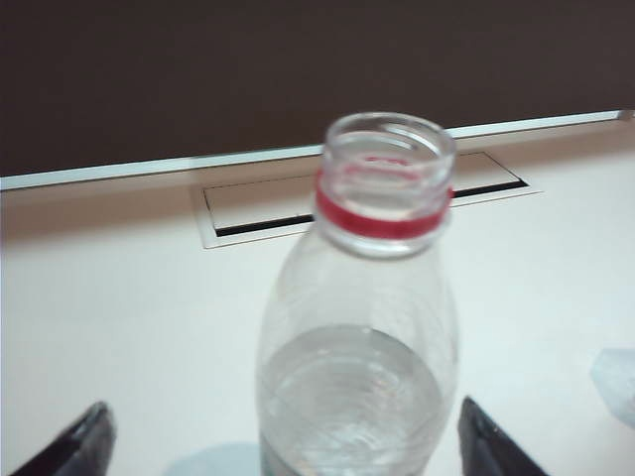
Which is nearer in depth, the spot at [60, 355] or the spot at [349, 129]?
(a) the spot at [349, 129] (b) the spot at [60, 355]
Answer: b
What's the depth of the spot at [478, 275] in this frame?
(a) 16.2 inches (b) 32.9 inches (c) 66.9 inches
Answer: a
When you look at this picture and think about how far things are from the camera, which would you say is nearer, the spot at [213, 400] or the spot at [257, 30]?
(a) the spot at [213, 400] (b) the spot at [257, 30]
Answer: a
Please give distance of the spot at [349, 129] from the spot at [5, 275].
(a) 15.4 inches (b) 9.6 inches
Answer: a
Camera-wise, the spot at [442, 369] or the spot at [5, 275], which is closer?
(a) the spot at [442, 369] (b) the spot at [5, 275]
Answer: a
